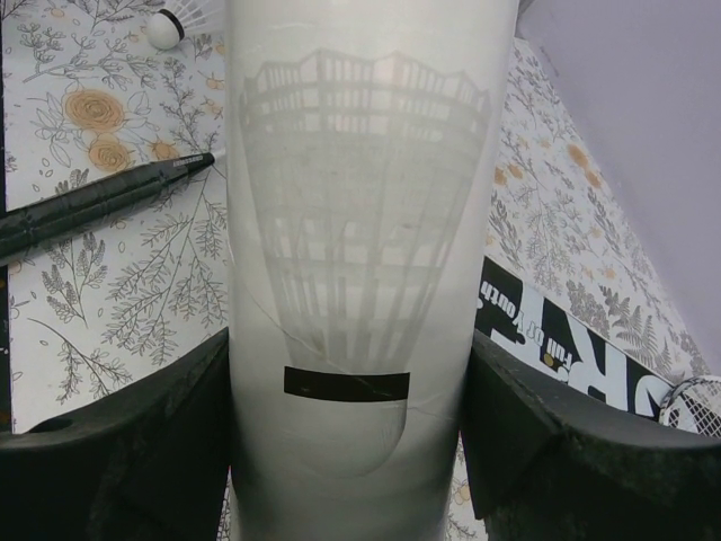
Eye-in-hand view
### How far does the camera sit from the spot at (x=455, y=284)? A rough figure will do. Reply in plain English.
Relative to the camera, the spot at (x=455, y=284) sits at a depth of 0.10 m.

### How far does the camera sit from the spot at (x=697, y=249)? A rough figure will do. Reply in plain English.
Relative to the camera, the spot at (x=697, y=249) sits at a depth of 0.62 m.

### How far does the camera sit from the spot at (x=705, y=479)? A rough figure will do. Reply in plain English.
Relative to the camera, the spot at (x=705, y=479) sits at a depth of 0.05 m.

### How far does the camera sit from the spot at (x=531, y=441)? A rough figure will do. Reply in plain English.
Relative to the camera, the spot at (x=531, y=441) sits at a depth of 0.08 m.

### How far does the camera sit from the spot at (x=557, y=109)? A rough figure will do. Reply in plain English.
Relative to the camera, the spot at (x=557, y=109) sits at a depth of 0.73 m.

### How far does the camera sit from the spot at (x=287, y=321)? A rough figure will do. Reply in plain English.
Relative to the camera, the spot at (x=287, y=321) sits at a depth of 0.09 m.

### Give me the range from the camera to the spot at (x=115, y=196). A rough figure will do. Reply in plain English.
Measured from the camera, the spot at (x=115, y=196) is 0.30 m away.

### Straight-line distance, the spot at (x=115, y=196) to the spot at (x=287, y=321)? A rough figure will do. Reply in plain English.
The real-world distance between the spot at (x=115, y=196) and the spot at (x=287, y=321) is approximately 0.26 m.

